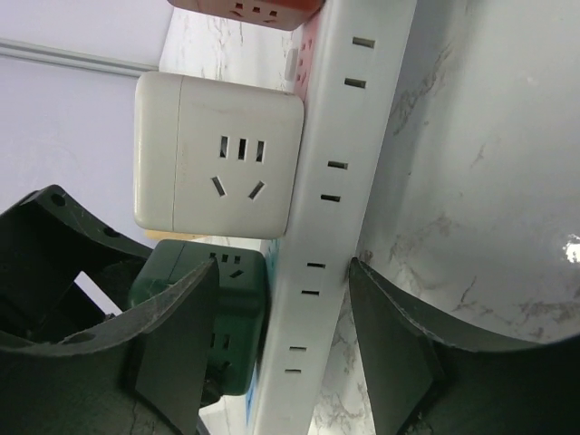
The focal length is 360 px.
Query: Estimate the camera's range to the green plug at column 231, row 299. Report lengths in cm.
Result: 14.8 cm
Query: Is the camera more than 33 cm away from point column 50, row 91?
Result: Yep
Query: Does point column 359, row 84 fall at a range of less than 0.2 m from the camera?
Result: Yep
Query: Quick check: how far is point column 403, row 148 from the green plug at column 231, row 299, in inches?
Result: 3.9 in
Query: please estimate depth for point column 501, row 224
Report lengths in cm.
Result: 11.5 cm
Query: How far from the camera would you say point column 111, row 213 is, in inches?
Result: 33.1 in
